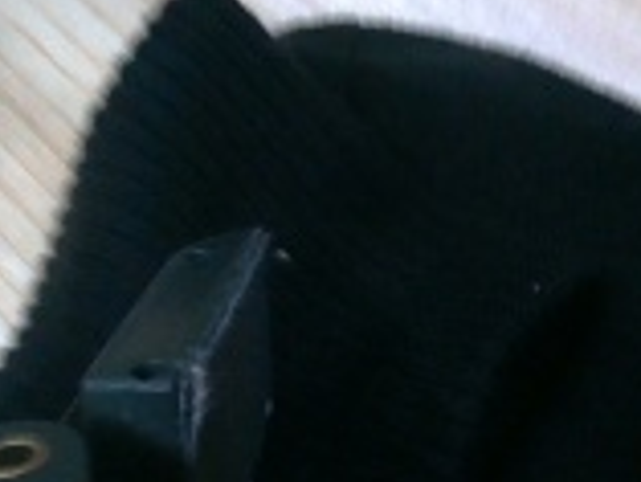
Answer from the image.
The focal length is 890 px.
Operator: Tell me how far into the scene point (x=222, y=320) sits, measured from the camera. (in centimeters) Tell me briefly.
Robot: Close to 8 cm.
Operator: I'd like the distance from the camera to the folded sock near (x=442, y=365). (in centimeters) Tell me briefly.
Robot: 10 cm from the camera.
Operator: please estimate depth for point (x=475, y=214)
(in centimeters) Answer in a sentence.
Robot: I'd say 11 cm.
Operator: Is it the case that point (x=500, y=312) lies farther from the camera than point (x=226, y=386)?
Robot: yes
Operator: How far away from the viewer does point (x=300, y=341) sit? (in centimeters) Tell me briefly.
Robot: Somewhere near 10 cm.
